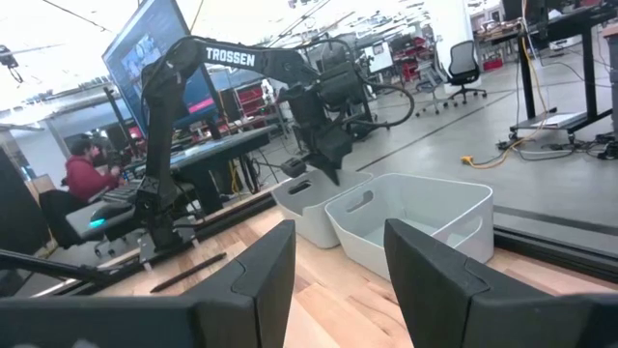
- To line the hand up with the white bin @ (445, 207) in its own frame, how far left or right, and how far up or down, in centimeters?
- 17.5 cm to the right, then 13.6 cm down
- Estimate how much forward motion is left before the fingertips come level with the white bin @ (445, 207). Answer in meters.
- 0.291 m
